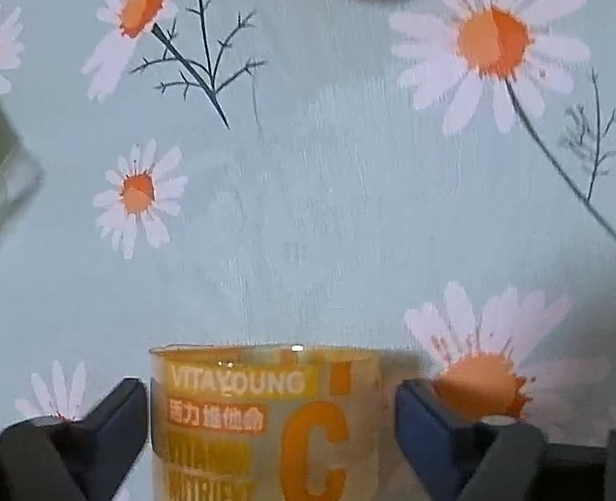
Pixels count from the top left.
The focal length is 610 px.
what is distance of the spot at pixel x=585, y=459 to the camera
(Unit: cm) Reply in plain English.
The estimated depth of the spot at pixel x=585, y=459 from the camera is 8.6cm.
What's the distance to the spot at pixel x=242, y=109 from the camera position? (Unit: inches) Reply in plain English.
Measured from the camera, the spot at pixel x=242, y=109 is 7.8in away.
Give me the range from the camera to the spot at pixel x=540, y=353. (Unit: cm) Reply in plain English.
The depth of the spot at pixel x=540, y=353 is 15.9cm.
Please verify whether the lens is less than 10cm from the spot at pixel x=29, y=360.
no
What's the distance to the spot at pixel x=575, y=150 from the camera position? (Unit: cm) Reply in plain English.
The camera is separated from the spot at pixel x=575, y=150 by 16.0cm.
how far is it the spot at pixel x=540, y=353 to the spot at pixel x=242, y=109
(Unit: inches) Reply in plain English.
The segment joining the spot at pixel x=540, y=353 and the spot at pixel x=242, y=109 has a length of 4.7in.
